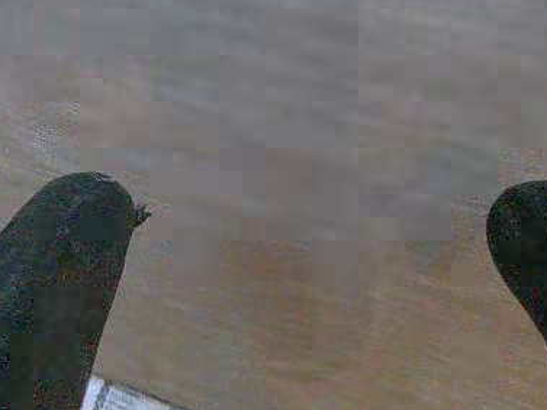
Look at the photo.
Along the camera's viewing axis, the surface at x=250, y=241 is 17.8 centimeters out.
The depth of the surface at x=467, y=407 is 19.8 centimeters.
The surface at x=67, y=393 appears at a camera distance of 7.5 centimeters.
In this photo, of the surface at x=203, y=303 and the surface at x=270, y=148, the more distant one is the surface at x=203, y=303.
